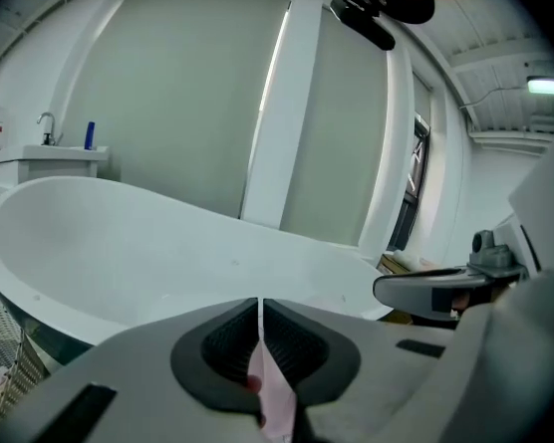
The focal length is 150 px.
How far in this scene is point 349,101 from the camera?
2.942 feet

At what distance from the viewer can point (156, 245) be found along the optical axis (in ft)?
1.859

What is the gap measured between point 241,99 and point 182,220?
2.512 ft

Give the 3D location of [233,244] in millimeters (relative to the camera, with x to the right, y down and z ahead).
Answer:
(-211, 113, 711)

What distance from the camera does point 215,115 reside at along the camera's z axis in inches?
28.45

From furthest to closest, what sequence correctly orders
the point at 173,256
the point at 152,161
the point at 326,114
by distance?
the point at 326,114
the point at 152,161
the point at 173,256

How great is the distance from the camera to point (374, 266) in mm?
1048

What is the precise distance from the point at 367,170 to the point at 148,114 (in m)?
1.537

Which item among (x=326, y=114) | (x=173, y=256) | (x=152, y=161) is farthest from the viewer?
(x=326, y=114)

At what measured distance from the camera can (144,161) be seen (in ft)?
2.197

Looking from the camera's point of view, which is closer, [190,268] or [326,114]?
[190,268]

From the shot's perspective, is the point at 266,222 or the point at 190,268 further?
the point at 266,222

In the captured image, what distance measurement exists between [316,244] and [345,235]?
0.455 m

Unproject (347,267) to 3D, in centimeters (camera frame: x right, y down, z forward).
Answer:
(35.2, 22.5, 70.6)

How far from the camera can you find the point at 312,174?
38.13 inches

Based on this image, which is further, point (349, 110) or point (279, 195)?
point (349, 110)

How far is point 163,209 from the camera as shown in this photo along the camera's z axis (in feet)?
1.931

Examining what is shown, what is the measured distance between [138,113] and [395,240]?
262.9cm

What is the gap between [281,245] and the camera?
0.793 meters

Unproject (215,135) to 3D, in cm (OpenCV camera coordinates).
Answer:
(-34.0, -49.5, 75.4)

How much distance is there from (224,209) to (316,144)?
0.718 metres

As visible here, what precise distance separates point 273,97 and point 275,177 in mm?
431

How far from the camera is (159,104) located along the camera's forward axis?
604mm
